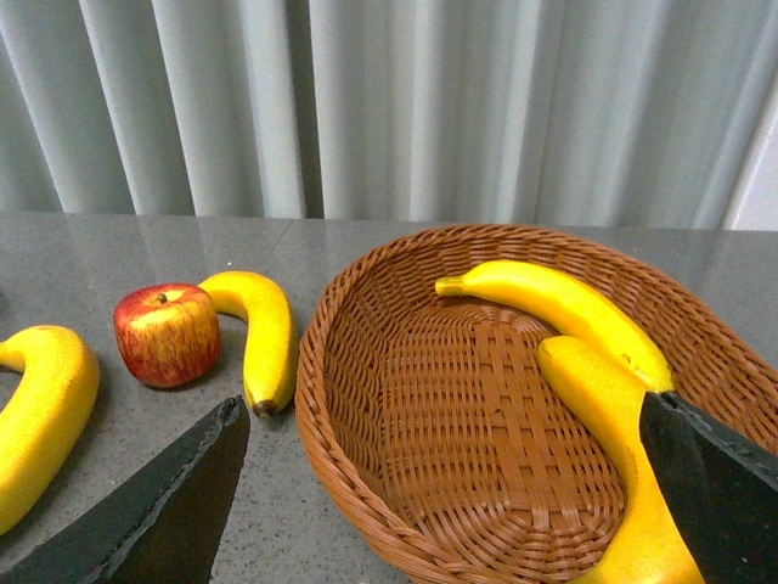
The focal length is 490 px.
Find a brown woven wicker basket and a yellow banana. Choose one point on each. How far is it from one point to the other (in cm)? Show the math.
Brown woven wicker basket: pixel (441, 443), depth: about 28.9 cm
Yellow banana: pixel (554, 297), depth: about 36.9 cm
Gap in the image plane: about 12.9 cm
Depth gap = 36.9 - 28.9 = 8.0 cm
Straight-line distance = sqrt(gap in the image plane^2 + depth gap^2) = sqrt(12.9^2 + 8.0^2) = 15.2 cm
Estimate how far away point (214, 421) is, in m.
0.090
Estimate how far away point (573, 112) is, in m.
0.594
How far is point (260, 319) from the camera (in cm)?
35.4
